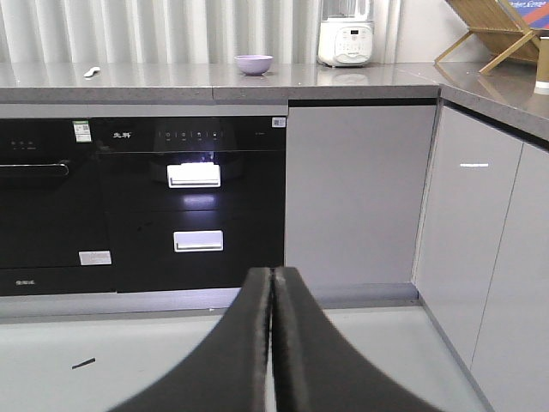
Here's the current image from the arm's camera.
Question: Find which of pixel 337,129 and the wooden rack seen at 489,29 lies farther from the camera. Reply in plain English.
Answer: Of pixel 337,129 and the wooden rack seen at 489,29, the one sitting further away is the wooden rack seen at 489,29.

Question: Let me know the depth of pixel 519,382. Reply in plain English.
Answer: The range from the camera to pixel 519,382 is 0.97 m.

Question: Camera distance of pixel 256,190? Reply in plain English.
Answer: Pixel 256,190 sits 1.37 m from the camera.

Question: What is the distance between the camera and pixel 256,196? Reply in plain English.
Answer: Seen from the camera, pixel 256,196 lies at a depth of 1.38 m.

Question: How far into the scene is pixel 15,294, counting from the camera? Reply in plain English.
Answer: In camera coordinates, pixel 15,294 has a depth of 1.48 m.

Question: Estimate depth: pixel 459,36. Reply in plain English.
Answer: The camera's distance to pixel 459,36 comes out to 1.83 m.

